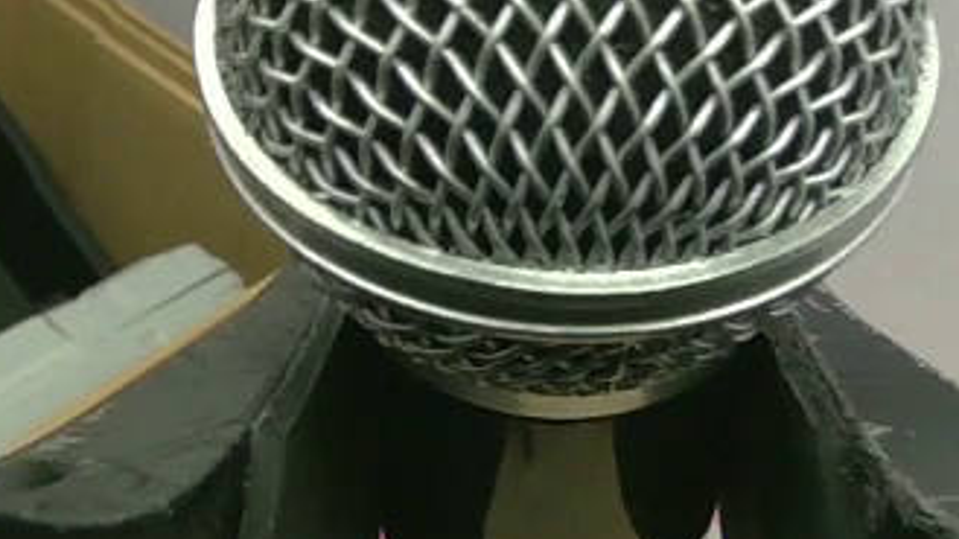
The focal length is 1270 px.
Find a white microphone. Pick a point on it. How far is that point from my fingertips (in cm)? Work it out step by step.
Where the fingertips would meet: pixel (549, 309), depth ≈ 14.8 cm
White microphone: pixel (564, 39), depth ≈ 7.8 cm
Ahead = object depth − fingertip depth = 7.8 − 14.8 = -7.0 cm
Right of the fingertips ≈ 0.2 cm
Down from the fingertips ≈ -2.9 cm
Straight-line distance = √(ahead² + right² + down²) = √((-7.0)² + 0.2² + (-2.9)²) = 7.6 cm
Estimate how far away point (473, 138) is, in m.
0.08
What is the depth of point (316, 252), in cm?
8.6
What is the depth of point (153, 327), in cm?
43.7
